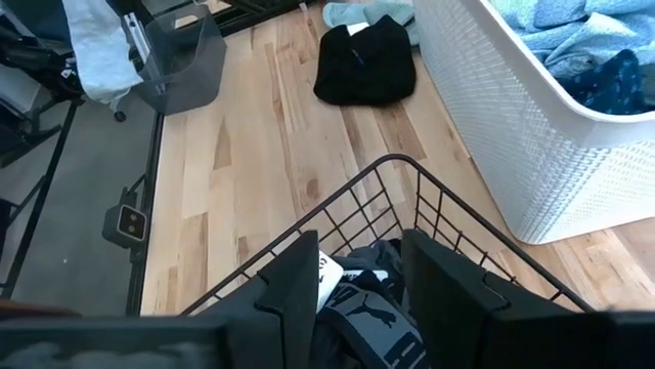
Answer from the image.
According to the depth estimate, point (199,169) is 52 centimeters from the camera.
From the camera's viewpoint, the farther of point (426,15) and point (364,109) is point (364,109).
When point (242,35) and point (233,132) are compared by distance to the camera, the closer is point (233,132).
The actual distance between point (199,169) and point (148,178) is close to 9 centimeters.
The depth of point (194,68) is 55 centimeters.
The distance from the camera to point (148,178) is 53 centimeters.
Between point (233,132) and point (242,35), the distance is 27 centimeters.
